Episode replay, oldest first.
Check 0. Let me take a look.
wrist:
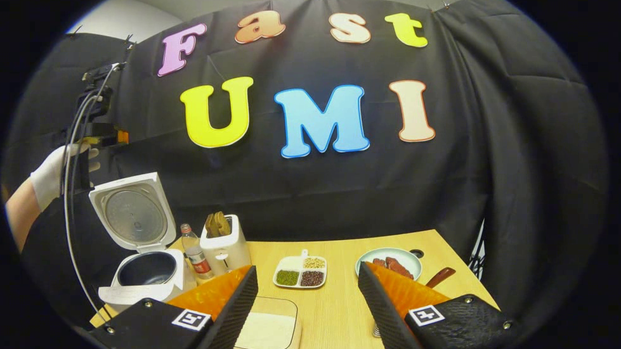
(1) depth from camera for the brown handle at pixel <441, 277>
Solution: 26.8 centimeters.
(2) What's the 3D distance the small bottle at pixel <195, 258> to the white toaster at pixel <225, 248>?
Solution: 11.8 centimeters.
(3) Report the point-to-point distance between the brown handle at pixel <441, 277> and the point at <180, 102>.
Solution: 104.2 centimeters.
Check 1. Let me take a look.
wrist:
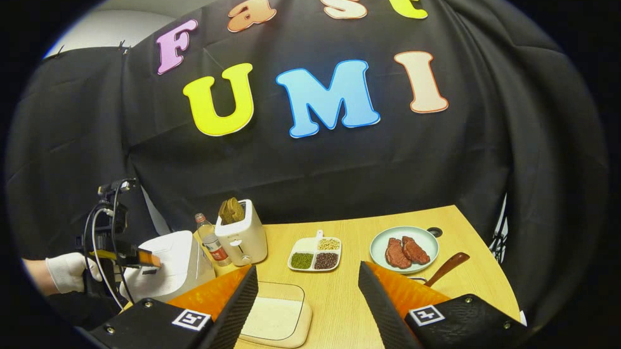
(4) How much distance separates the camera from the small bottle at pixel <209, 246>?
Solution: 53.3 centimeters.
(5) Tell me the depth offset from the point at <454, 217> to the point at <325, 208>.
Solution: 26.4 centimeters.
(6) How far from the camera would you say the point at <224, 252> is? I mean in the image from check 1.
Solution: 56.0 centimeters.
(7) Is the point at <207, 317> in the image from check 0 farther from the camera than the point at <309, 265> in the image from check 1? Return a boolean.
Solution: False
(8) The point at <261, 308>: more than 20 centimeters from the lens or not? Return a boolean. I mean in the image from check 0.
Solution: True
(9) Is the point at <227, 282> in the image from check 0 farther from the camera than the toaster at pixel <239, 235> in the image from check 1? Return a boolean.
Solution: False
